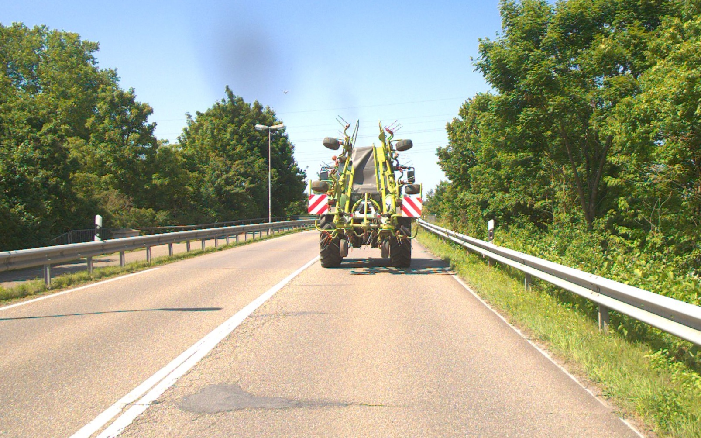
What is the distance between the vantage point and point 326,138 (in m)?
16.1

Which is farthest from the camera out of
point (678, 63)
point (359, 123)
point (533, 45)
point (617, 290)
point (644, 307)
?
point (533, 45)

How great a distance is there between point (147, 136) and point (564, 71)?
28301 mm

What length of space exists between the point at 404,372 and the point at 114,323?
443 cm

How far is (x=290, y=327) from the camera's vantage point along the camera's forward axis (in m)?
8.96

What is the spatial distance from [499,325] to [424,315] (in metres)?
1.17

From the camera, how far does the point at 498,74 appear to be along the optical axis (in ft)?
71.3

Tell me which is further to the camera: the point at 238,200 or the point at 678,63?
the point at 238,200

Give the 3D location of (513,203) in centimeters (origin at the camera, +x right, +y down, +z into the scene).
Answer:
(779, -70, 3337)

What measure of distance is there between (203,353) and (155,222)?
1421 inches

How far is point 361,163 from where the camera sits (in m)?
15.2

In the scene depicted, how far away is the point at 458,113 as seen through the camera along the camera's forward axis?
47335mm

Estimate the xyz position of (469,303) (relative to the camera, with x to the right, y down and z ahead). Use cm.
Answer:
(188, 127, 1116)

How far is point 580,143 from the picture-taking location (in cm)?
2414

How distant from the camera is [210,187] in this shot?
49823mm

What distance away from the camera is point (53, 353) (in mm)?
7445

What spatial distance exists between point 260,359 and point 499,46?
1538 centimetres

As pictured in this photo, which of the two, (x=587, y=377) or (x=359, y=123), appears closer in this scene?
(x=587, y=377)

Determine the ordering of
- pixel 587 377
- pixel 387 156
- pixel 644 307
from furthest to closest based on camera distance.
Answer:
pixel 387 156 > pixel 644 307 > pixel 587 377

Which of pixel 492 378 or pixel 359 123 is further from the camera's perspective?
pixel 359 123

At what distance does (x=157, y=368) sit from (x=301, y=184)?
6498cm

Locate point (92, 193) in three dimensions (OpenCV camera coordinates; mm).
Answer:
(-15388, -1467, 42646)

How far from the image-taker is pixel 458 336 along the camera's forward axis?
8.33 meters
